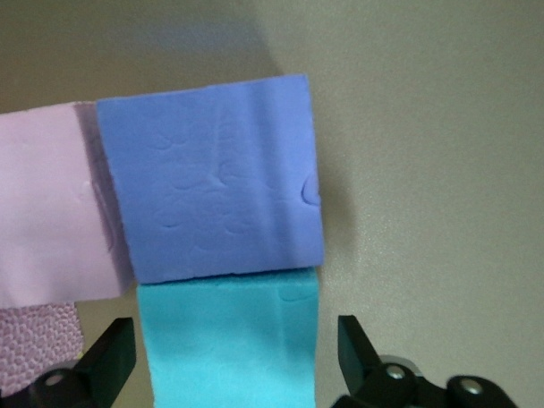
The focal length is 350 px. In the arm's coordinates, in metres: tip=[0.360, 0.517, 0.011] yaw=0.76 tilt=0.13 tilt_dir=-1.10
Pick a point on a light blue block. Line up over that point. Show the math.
Light blue block: pixel (231, 340)
Going straight down, the gripper lands at: (237, 320)
Gap right in the picture ≈ 0.004 m
Gap up in the picture ≈ 0.026 m (as if seen from straight overhead; perspective puts the point's pixel below the landing spot)
Picture right, in the arm's axes = (cos(yaw), sin(yaw)) = (cos(0.76), sin(0.76)) = (0.725, 0.689)
Picture up, in the arm's axes = (-sin(yaw), cos(yaw)) = (-0.689, 0.725)
Move = gap right × picture right + gap up × picture up = 0.004 × (0.725, 0.689) + 0.026 × (-0.689, 0.725) = (-0.015, 0.022) m
Target = tip + move = (0.360, 0.517) + (-0.015, 0.022) = (0.345, 0.539) m
Length of the move = √((-0.015)² + 0.022²) = 0.027 m
Lined up to begin with (within 0.02 m)? 0.027 ≥ 0.02, so no
